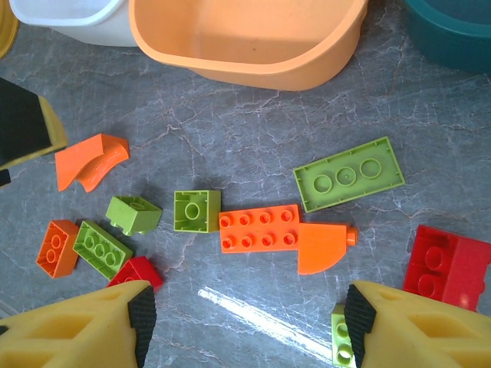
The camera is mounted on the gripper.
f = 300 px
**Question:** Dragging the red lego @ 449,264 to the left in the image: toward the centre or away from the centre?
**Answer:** toward the centre

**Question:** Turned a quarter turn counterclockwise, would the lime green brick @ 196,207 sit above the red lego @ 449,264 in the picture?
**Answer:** no

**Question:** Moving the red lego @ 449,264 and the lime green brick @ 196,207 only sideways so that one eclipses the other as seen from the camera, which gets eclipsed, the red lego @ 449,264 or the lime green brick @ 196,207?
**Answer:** the lime green brick

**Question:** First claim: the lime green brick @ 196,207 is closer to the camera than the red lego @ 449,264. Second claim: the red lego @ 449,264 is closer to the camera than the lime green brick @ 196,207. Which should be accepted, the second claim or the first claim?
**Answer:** the second claim

